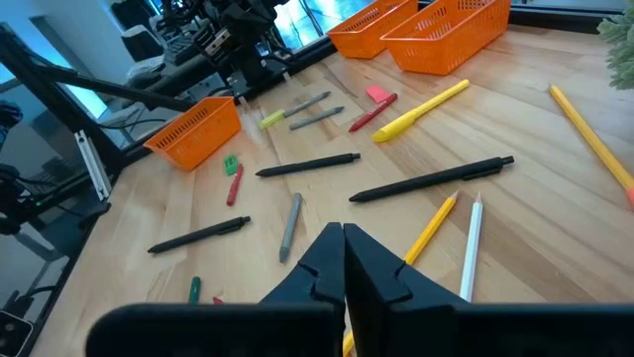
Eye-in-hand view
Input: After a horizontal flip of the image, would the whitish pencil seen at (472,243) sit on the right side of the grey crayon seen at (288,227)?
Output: No.
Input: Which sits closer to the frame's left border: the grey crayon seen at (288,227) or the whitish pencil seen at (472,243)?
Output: The grey crayon.
